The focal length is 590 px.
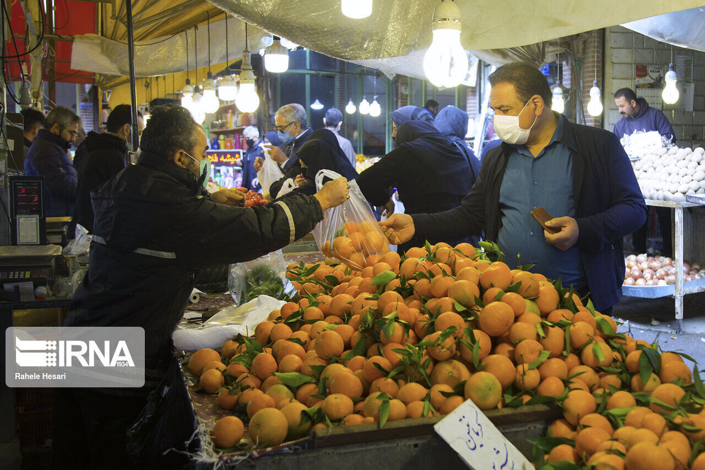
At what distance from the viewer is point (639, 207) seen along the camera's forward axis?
2.53 metres

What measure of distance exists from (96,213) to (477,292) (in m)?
1.40

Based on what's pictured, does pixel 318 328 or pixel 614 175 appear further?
pixel 614 175

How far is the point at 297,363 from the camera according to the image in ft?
5.42

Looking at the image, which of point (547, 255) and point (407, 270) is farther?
point (547, 255)

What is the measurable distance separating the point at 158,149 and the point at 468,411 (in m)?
1.45

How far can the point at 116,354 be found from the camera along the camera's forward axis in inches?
82.7

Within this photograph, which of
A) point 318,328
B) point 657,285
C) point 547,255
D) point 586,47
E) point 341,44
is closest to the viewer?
point 318,328

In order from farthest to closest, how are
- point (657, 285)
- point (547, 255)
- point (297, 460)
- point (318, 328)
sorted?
point (657, 285), point (547, 255), point (318, 328), point (297, 460)

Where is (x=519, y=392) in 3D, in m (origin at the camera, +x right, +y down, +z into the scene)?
(0.42, 0.39, 1.47)

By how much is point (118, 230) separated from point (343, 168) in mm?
3279

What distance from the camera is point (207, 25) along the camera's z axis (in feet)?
22.3

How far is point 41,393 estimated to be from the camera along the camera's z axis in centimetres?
320

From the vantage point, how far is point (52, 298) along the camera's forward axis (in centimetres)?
284

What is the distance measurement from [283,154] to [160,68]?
268 centimetres

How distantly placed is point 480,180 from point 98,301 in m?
1.85

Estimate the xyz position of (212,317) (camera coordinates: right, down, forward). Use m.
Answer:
(-0.58, 0.34, 2.44)

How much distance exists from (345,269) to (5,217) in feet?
8.57

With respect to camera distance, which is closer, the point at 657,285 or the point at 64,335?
the point at 64,335

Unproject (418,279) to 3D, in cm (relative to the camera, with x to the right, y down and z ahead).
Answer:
(21, 14, 187)

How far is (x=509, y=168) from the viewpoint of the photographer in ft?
9.04

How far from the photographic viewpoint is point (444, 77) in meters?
3.60

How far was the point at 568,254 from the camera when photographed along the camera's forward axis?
257cm
